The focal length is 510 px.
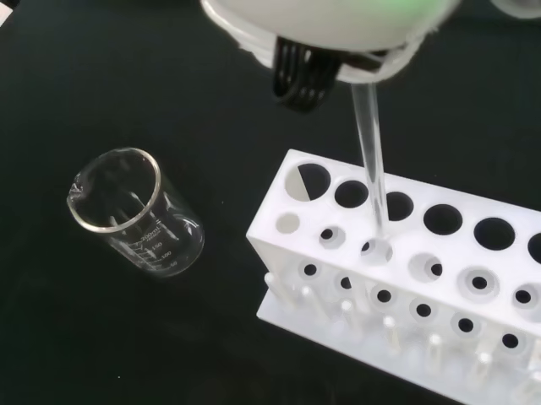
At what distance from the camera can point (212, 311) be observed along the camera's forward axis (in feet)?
1.346

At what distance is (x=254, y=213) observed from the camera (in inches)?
17.53

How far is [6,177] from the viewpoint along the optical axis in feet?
1.752

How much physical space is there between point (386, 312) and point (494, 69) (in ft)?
0.799

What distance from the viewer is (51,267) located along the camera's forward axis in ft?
1.531

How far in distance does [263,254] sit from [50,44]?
1.431ft

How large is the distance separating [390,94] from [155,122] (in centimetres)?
23.3

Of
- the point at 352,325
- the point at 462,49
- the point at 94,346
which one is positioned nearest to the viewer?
the point at 352,325

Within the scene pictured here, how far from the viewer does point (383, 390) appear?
0.354 meters

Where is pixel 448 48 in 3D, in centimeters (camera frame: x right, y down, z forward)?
(16.3, -14.4, 48.3)

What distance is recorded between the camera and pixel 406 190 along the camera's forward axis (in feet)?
1.058

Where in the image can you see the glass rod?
(371, 172)

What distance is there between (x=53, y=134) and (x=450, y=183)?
15.76 inches

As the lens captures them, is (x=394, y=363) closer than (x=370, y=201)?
No

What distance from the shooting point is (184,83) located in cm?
54.1

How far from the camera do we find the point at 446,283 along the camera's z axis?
28.9 cm

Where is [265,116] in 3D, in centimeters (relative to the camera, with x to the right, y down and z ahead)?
(-0.7, -8.4, 49.5)

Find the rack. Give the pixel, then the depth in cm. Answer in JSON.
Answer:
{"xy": [407, 286], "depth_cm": 29.4}
